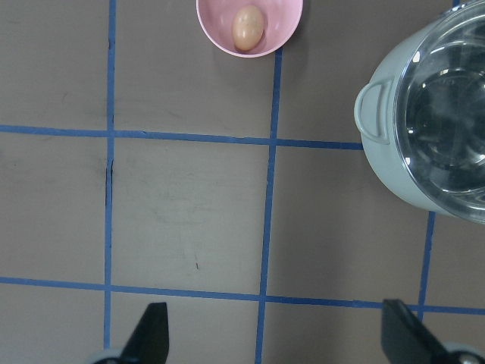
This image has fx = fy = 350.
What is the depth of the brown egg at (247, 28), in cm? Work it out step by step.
Real size ~ 4.2 cm
Edge pixels: (232, 28), (263, 28)
Apparent size = 263 - 232 = 31 px
Depth = focal length * real size / apparent size = 350 * 4.2 / 31 = 47.4 cm
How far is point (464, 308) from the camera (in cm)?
52.6
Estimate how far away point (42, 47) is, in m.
0.510
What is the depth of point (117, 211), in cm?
53.0
